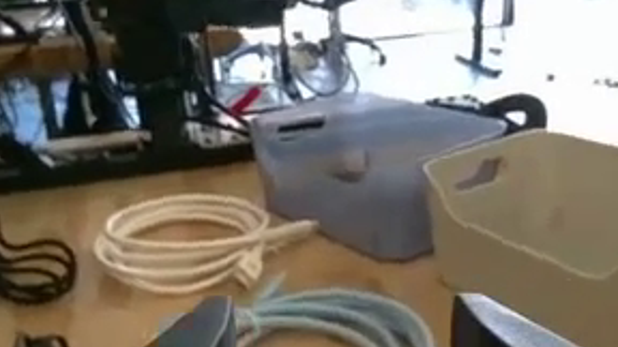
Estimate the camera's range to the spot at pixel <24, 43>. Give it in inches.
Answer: Approximately 68.5 in.
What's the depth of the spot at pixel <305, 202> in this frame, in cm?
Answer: Approximately 58.9 cm.
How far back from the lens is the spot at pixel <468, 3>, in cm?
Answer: Approximately 475.4 cm.
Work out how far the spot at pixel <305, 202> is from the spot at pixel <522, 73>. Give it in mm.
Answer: Approximately 4030 mm.
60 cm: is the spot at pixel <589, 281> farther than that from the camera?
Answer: No.
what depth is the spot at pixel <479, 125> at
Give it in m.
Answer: Approximately 0.574 m.
